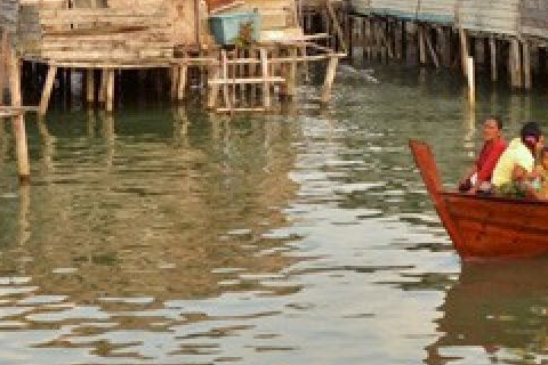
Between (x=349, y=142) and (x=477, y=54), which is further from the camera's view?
(x=477, y=54)

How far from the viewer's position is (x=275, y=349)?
16607 millimetres

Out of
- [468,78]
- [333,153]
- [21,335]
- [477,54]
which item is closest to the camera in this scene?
[21,335]

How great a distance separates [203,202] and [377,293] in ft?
22.2

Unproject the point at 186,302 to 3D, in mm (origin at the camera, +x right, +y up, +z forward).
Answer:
(-990, -1363, 18697)

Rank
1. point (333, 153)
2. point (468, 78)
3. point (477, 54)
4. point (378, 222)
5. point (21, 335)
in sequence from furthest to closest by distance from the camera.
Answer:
point (477, 54)
point (468, 78)
point (333, 153)
point (378, 222)
point (21, 335)

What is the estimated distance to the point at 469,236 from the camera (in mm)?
19786

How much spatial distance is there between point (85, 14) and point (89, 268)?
50.0 feet

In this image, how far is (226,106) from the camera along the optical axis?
116 feet

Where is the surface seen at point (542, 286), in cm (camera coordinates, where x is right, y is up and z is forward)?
(314, -122, 1908)

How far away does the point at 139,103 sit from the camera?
123 ft

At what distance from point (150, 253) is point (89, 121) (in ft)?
45.5

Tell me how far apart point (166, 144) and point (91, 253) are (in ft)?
32.8

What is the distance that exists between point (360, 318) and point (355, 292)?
118 cm

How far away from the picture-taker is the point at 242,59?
3553 cm

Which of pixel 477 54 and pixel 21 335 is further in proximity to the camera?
pixel 477 54

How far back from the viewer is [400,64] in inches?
1889

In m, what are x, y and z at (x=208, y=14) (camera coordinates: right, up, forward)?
(-1.46, 3.73, 36.11)

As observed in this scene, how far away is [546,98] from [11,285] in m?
20.4

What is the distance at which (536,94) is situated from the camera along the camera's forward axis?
38.5 metres

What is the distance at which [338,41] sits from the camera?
52783 millimetres

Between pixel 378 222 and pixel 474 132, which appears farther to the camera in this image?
pixel 474 132

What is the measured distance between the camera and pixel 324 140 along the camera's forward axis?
3151 centimetres
